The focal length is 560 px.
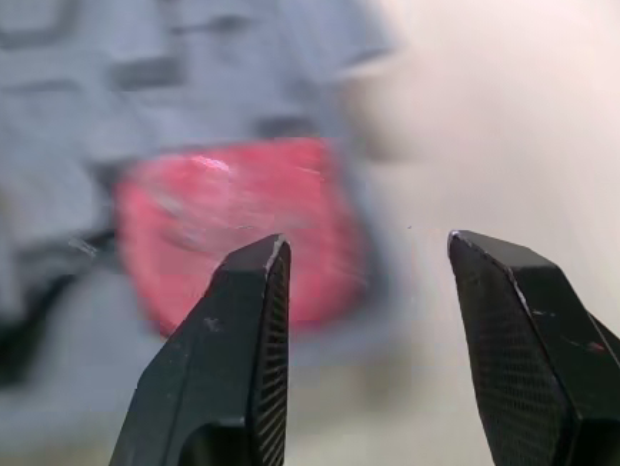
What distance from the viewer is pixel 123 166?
6.28 inches

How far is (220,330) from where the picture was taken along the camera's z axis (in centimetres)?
6.9

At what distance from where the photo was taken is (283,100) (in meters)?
0.178

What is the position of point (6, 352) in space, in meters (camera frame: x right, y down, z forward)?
(-0.071, 0.028, 0.133)

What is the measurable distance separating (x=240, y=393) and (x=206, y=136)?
0.119 meters

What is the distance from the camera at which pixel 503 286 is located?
76 mm

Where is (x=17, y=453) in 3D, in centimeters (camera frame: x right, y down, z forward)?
(-6.3, 4.8, 12.4)

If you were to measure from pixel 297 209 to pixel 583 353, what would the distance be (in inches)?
3.75

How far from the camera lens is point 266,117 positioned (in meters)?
0.175

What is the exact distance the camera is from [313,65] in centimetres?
17.3

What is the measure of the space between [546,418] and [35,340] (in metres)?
0.118

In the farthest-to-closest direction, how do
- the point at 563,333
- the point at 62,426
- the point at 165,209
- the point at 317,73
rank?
the point at 317,73 → the point at 165,209 → the point at 62,426 → the point at 563,333

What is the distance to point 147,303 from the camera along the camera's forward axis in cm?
13.4

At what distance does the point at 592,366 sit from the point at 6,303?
13.1 cm

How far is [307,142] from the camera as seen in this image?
0.162 meters

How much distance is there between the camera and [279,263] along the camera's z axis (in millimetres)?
90

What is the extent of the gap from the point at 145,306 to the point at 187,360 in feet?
0.278

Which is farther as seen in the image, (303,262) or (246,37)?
(246,37)

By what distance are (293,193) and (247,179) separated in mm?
13

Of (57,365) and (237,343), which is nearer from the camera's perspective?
(237,343)

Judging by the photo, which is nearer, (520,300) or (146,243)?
(520,300)

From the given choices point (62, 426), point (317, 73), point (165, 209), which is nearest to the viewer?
point (62, 426)

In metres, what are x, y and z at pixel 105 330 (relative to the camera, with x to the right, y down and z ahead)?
(-0.051, 0.024, 0.140)
